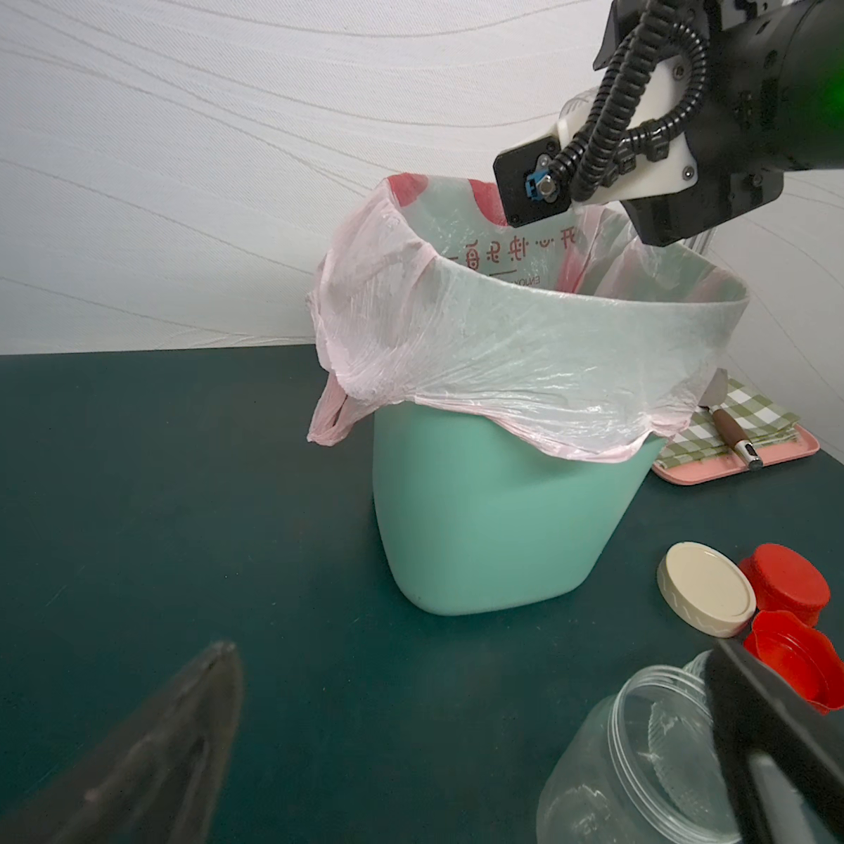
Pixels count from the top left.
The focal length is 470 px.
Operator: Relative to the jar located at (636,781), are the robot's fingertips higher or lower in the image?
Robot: higher
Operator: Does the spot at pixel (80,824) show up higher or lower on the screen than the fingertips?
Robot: lower
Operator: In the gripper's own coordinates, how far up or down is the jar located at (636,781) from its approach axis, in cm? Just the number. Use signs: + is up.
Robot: -12.9
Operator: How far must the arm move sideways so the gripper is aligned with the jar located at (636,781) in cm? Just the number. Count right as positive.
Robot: +6.8
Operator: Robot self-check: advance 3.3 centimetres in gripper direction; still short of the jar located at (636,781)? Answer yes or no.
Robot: yes
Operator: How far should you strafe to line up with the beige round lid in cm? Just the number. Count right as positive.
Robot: +20.6
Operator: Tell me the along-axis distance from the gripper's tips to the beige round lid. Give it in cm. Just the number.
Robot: 23.9
